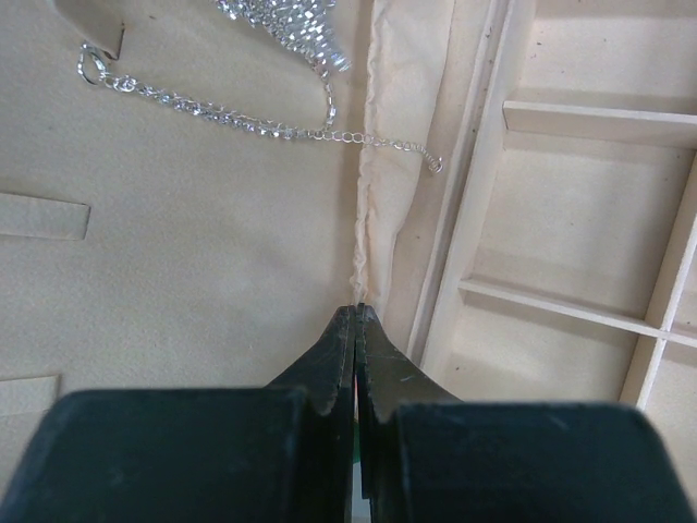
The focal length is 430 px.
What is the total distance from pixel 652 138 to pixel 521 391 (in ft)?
0.42

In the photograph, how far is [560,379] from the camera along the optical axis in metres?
0.20

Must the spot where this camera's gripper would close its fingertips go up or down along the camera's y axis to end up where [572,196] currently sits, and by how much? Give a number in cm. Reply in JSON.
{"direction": "up", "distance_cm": 5.0}

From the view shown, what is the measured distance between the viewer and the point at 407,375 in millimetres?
85

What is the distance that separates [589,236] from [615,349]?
0.172 feet

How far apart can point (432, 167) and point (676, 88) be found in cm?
11.6

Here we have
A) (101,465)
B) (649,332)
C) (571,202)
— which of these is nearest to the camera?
(101,465)

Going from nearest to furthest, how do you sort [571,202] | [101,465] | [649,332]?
[101,465] → [649,332] → [571,202]

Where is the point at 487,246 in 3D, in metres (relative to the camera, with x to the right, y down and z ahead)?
(0.068, -0.008, 0.216)

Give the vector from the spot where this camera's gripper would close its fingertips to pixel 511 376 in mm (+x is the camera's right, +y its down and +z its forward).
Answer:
(77, 38, 61)

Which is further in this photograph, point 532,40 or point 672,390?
point 532,40

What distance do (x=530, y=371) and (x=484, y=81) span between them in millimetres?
135

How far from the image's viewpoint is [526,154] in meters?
0.21

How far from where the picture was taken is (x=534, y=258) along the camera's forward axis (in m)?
0.21

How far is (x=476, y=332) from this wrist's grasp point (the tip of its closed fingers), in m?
0.09

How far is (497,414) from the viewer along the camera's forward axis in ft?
0.11

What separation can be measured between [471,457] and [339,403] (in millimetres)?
39

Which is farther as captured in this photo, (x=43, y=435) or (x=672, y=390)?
(x=672, y=390)

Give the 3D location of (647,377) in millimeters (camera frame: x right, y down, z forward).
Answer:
(124, 49, 178)

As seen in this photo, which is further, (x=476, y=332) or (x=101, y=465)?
(x=476, y=332)

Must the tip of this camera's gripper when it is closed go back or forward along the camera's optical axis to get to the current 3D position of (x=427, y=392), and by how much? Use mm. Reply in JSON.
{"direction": "back", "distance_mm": 115}

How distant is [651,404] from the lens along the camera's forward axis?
0.18 meters

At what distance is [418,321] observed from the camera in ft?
0.59

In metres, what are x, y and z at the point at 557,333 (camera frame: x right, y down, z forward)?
(0.097, 0.034, 0.202)

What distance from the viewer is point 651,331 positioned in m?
0.17

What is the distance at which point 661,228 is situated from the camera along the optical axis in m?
0.18

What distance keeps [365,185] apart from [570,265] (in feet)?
0.36
